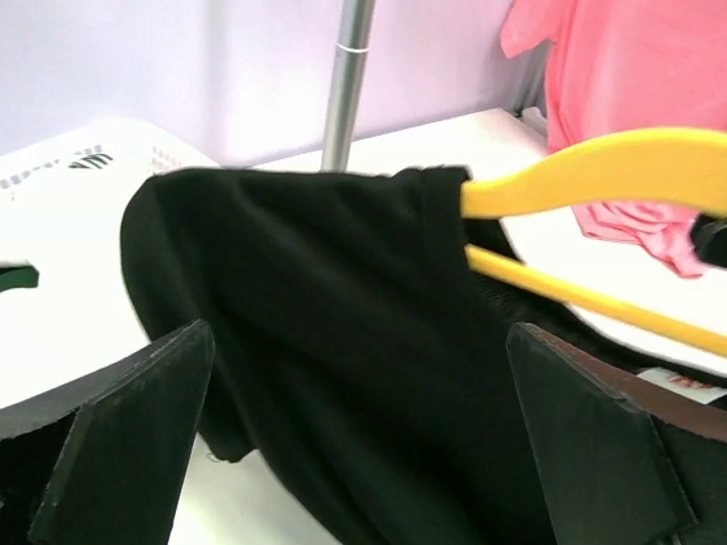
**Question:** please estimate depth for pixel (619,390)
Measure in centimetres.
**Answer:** The depth is 9.3 centimetres.

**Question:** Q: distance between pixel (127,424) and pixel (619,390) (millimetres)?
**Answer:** 93 millimetres

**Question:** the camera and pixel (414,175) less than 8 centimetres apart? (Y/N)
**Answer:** N

